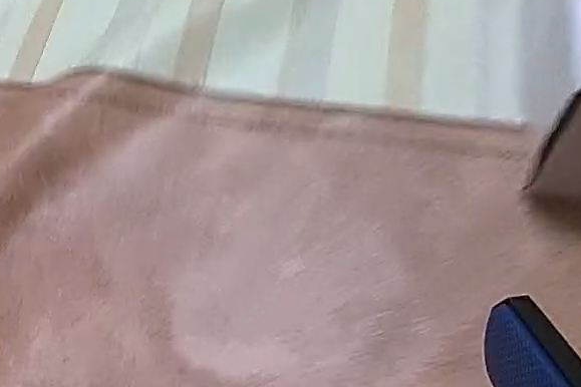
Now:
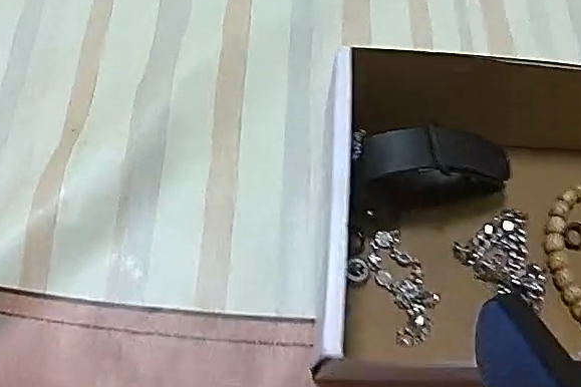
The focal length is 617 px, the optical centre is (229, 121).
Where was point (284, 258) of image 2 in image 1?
[485, 58]
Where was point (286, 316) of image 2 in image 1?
[491, 120]
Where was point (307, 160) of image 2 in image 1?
out of view
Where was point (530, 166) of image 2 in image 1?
out of view
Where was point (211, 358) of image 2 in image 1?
[403, 162]
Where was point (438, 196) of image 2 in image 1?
out of view
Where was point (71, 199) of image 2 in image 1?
out of view
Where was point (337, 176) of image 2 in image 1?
out of view
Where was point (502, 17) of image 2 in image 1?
out of view
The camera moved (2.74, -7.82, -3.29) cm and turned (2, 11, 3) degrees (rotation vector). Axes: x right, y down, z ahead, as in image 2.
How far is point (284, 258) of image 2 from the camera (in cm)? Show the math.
In image 1: (485, 58)
Lens distortion: too large to triangulate
Depth by eye ≈ 26.1 cm
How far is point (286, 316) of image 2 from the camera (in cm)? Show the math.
In image 1: (491, 120)
Lens distortion: too large to triangulate
Depth by eye ≈ 24.8 cm
